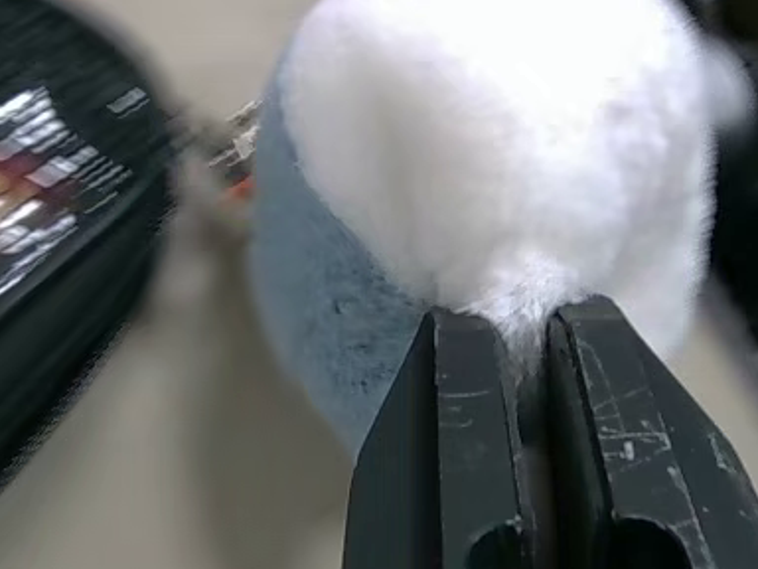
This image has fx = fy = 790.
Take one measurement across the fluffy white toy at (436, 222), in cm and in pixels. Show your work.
True size ≈ 7.4 cm
Endpoints: (276, 352), (690, 18)
Size in the image = √((690 - 276)² + (352 - 18)²) = 532 px
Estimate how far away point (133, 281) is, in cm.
14.0
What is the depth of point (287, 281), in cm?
11.1
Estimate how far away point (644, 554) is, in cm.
6.1
